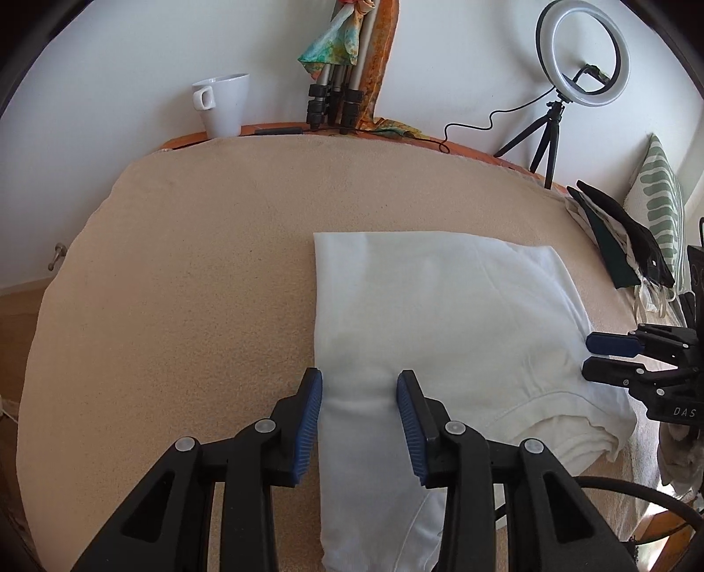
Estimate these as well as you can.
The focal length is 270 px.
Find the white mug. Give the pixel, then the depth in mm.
(x=224, y=103), 253 millimeters
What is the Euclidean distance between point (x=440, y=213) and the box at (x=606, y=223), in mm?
I don't see the box anywhere in the frame.
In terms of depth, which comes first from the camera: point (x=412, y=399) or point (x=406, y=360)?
point (x=412, y=399)
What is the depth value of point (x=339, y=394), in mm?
123 millimeters
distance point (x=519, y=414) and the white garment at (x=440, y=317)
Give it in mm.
75 millimeters
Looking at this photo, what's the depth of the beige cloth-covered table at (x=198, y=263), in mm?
162 millimeters
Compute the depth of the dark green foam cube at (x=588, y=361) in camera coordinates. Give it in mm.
I don't see any dark green foam cube in this image.
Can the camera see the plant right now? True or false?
false
